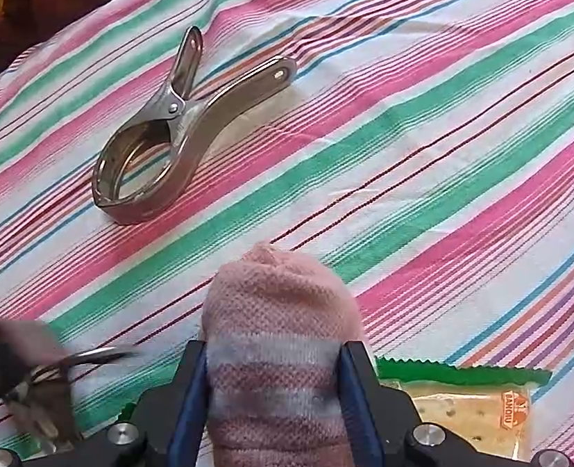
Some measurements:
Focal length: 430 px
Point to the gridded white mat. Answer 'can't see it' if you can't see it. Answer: can't see it
Find the rolled pink sock and give the pixel. Answer 'can't see it' if you can't see it. Answer: (282, 365)
What depth does the camera see point (368, 325) at? Use inches. A rough figure will do. Number only. Answer: 6
Which is the more distant of point (330, 337) and the striped cloth at (553, 101)? Answer 'can't see it' if you can't see it. Answer: striped cloth at (553, 101)
